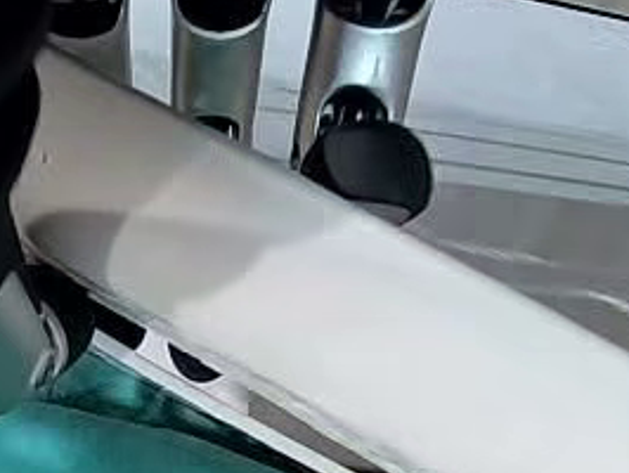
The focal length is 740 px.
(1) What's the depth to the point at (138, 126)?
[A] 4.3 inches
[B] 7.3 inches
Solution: A
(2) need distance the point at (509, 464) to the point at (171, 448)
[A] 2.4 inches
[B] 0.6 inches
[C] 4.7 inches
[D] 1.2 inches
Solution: A
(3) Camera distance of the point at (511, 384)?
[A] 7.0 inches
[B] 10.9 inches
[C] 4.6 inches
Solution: C
